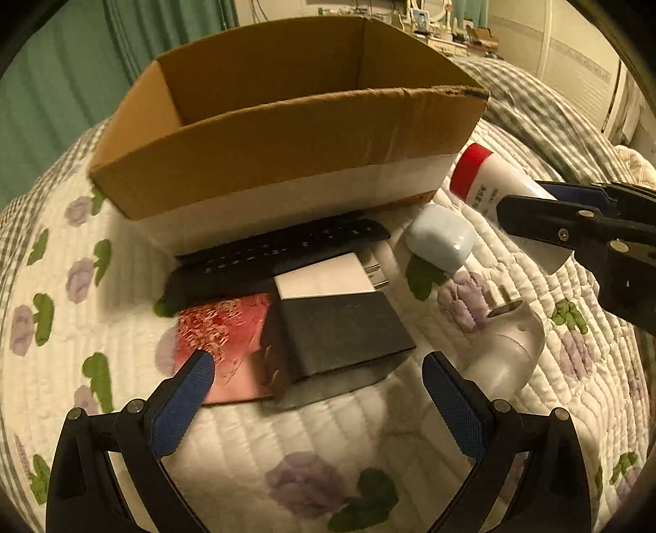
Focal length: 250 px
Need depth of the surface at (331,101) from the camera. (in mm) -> 82
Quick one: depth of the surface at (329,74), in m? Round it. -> 0.21
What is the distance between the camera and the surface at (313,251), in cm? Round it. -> 15
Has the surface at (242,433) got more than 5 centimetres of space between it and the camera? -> yes
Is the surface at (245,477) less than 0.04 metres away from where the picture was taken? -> no
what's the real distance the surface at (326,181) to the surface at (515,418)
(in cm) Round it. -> 13
